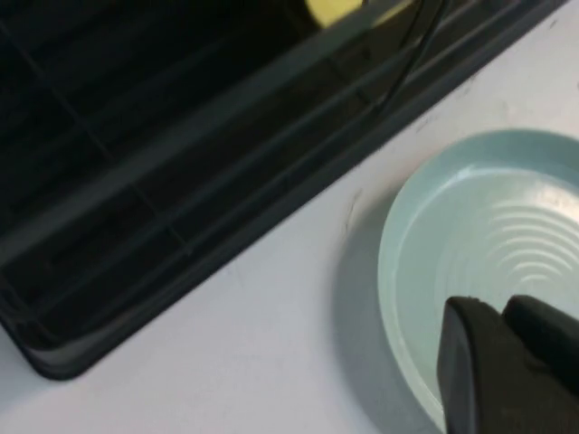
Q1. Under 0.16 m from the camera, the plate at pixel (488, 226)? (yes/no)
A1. No.

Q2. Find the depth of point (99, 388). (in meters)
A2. 0.294 m.

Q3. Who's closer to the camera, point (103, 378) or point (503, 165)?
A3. Point (103, 378).

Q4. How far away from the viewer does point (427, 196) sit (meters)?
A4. 0.365 m.

